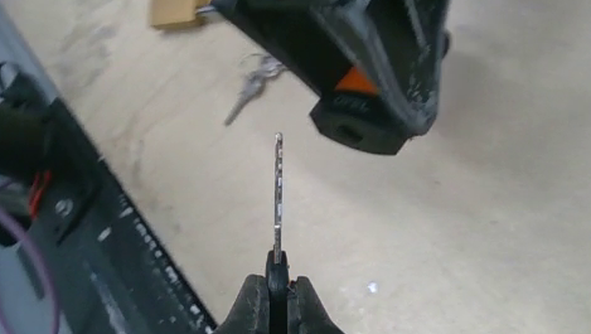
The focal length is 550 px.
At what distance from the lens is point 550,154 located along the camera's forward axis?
0.891 ft

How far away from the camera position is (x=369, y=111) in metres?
0.239

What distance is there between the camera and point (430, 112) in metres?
0.234

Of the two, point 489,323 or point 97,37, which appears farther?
point 97,37

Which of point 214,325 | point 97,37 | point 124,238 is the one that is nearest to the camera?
point 214,325

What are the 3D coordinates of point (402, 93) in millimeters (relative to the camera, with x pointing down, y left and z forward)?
(-28, -42, 219)

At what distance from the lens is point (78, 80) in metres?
0.520

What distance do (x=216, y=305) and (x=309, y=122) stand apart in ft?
0.450

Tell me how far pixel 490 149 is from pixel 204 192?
20.0 cm

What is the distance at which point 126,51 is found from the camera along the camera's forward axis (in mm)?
488

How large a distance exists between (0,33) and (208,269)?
42.8 centimetres

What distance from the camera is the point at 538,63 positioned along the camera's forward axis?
11.27 inches

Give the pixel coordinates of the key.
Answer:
(277, 197)

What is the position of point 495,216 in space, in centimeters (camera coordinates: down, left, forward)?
(2.5, -10.1, 27.8)

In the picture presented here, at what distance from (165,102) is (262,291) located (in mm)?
341

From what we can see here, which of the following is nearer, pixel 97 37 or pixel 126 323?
pixel 126 323

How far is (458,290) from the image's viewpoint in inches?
10.96

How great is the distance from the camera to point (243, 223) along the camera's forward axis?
368 mm
